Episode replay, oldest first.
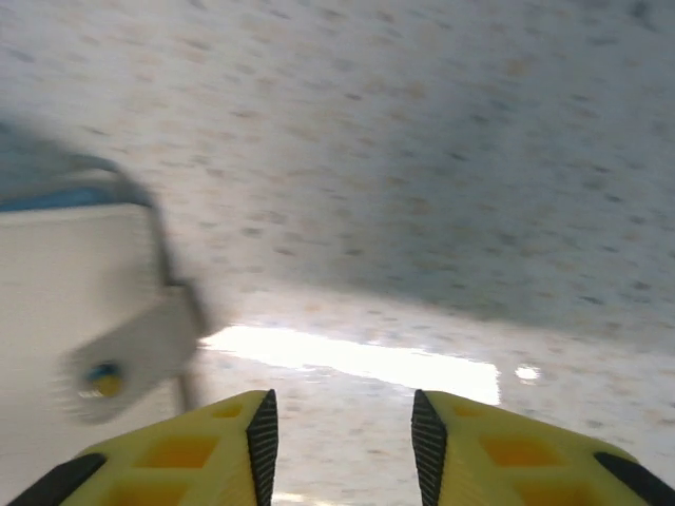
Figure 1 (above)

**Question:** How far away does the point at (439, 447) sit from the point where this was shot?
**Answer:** Along the camera's viewing axis, the point at (439, 447) is 73 mm out.

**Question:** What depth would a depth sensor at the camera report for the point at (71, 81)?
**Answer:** The distance between the lens and the point at (71, 81) is 128 mm.

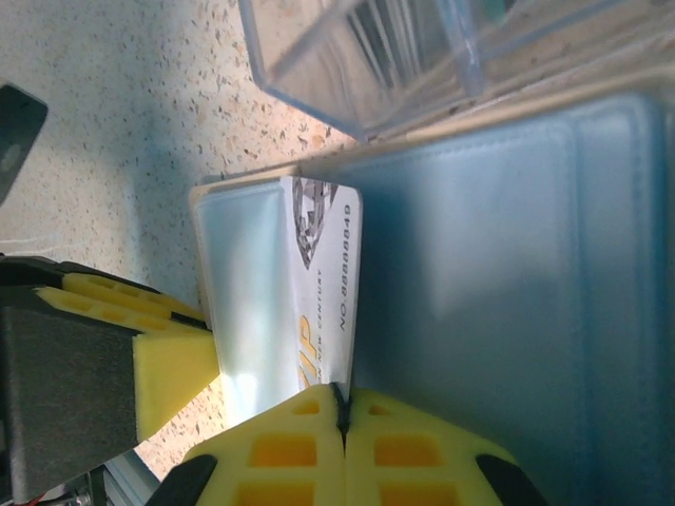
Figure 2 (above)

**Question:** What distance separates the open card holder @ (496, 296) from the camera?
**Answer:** The distance between the lens and the open card holder @ (496, 296) is 81 mm.

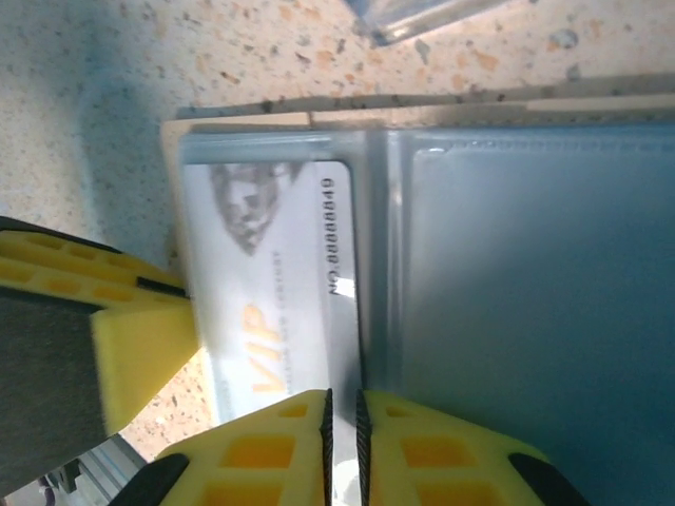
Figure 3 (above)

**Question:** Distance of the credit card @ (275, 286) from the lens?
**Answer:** The estimated depth of the credit card @ (275, 286) from the camera is 100 mm.

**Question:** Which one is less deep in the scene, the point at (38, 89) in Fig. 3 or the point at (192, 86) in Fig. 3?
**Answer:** The point at (38, 89) in Fig. 3 and the point at (192, 86) in Fig. 3 differ in depth, and the closer of them is the point at (192, 86) in Fig. 3.

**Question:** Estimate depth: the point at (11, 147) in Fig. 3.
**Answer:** Relative to the camera, the point at (11, 147) in Fig. 3 sits at a depth of 225 mm.

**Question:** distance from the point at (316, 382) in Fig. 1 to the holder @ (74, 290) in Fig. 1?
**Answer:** The distance of the point at (316, 382) in Fig. 1 from the holder @ (74, 290) in Fig. 1 is about 95 mm.

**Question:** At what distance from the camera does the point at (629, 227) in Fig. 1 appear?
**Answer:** As far as I can tell, the point at (629, 227) in Fig. 1 is 102 mm from the camera.

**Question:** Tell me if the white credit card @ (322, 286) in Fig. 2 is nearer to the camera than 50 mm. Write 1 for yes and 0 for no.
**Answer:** 0

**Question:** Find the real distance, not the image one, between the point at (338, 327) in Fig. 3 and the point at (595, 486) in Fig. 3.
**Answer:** Straight-line distance, the point at (338, 327) in Fig. 3 to the point at (595, 486) in Fig. 3: 56 mm.

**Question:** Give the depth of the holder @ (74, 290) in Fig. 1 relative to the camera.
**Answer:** The holder @ (74, 290) in Fig. 1 appears at a camera distance of 149 mm.

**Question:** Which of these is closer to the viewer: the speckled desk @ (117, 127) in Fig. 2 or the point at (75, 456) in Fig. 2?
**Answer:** Of the two, the speckled desk @ (117, 127) in Fig. 2 and the point at (75, 456) in Fig. 2, the one nearest the camera is the point at (75, 456) in Fig. 2.

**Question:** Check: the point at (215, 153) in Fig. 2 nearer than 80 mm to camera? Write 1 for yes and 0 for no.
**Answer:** 0

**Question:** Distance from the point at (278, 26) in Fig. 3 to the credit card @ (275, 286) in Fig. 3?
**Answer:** The segment joining the credit card @ (275, 286) in Fig. 3 and the point at (278, 26) in Fig. 3 has a length of 59 mm.

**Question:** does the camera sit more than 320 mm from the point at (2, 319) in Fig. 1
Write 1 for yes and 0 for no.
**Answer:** 0

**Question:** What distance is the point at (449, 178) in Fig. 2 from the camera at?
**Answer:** The depth at the point at (449, 178) in Fig. 2 is 83 mm.

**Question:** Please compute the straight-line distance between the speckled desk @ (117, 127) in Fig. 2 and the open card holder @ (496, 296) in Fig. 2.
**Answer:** In the real scene, the speckled desk @ (117, 127) in Fig. 2 and the open card holder @ (496, 296) in Fig. 2 are separated by 204 mm, point to point.

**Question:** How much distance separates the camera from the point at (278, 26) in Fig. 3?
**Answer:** The photo places the point at (278, 26) in Fig. 3 at a depth of 92 mm.

